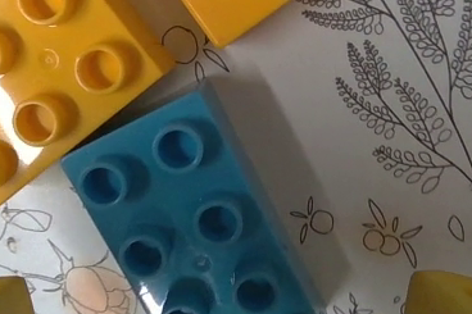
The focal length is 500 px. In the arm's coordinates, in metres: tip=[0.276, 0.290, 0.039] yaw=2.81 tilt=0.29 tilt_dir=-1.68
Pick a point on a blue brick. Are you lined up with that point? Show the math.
Blue brick: pixel (203, 281)
Where the gripper would land: (220, 282)
Offset right in the picture ≈ -0.004 m
Offset up in the picture ≈ 0.000 m
Picture right, in the arm's axes = (cos(yaw), sin(yaw)) = (cos(2.81), sin(2.81)) = (-0.946, 0.326)
Picture up, in the arm's axes = (-sin(yaw), cos(yaw)) = (-0.326, -0.946)
Move = offset right · picture right + offset up · picture up = -0.004 · (-0.946, 0.326) + 0.000 · (-0.326, -0.946) = (0.004, -0.001) m
Target = tip + move = (0.276, 0.290) + (0.004, -0.001) = (0.280, 0.289) m
Distance to move = √(0.004² + (-0.001)²) = 0.004 m
Lined up (within 0.02 m)? 0.004 < 0.02, so yes
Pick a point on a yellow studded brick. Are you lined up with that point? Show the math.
Yellow studded brick: pixel (23, 89)
Where the gripper would land: (220, 282)
Offset right in the picture ≈ -0.038 m
Offset up in the picture ≈ 0.039 m
Picture right, in the arm's axes = (cos(yaw), sin(yaw)) = (cos(2.81), sin(2.81)) = (-0.946, 0.326)
Picture up, in the arm's axes = (-sin(yaw), cos(yaw)) = (-0.326, -0.946)
Move = offset right · picture right + offset up · picture up = -0.038 · (-0.946, 0.326) + 0.039 · (-0.326, -0.946) = (0.023, -0.049) m
Target = tip + move = (0.276, 0.290) + (0.023, -0.049) = (0.299, 0.241) m
Distance to move = √(0.023² + (-0.049)²) = 0.054 m
Lined up (within 0.02 m)? 0.054 ≥ 0.02, so no
